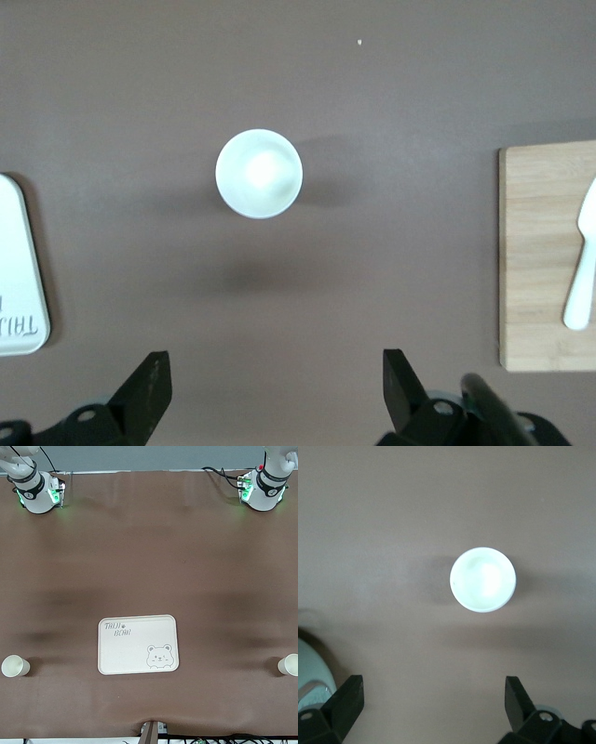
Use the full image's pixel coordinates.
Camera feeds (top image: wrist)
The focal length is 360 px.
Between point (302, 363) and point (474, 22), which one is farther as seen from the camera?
point (302, 363)

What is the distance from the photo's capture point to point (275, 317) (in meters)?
0.41

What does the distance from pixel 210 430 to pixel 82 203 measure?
12.33 inches

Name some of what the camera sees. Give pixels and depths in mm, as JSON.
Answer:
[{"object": "white knife", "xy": [581, 278], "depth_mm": 361}, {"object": "wooden cutting board", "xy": [544, 255], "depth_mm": 365}]

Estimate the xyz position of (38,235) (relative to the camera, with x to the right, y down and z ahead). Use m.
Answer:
(-0.312, 0.013, 0.426)

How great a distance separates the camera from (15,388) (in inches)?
17.90

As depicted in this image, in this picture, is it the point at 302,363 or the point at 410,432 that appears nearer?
the point at 410,432

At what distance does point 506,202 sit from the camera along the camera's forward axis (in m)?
0.36

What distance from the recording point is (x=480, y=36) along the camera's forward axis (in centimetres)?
35.7

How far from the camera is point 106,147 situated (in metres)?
0.41

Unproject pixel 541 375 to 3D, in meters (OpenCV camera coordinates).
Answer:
(0.267, 0.168, 0.394)

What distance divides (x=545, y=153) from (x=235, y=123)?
1.039 ft

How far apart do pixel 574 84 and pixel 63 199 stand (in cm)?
56.5

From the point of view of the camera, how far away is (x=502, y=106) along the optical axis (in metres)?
0.36

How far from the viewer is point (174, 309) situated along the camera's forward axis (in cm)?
42.2

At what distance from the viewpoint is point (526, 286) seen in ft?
1.22

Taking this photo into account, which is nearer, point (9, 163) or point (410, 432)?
point (410, 432)

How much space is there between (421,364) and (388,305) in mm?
79
